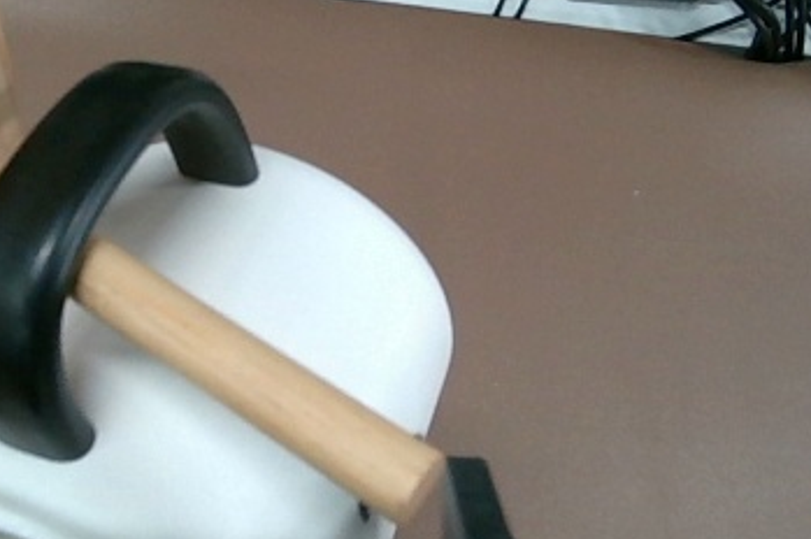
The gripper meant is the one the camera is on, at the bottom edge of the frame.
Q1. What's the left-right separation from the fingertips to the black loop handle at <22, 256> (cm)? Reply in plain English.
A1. Measured left/right from the fingertips, the black loop handle at <22, 256> sits 3 cm to the left.

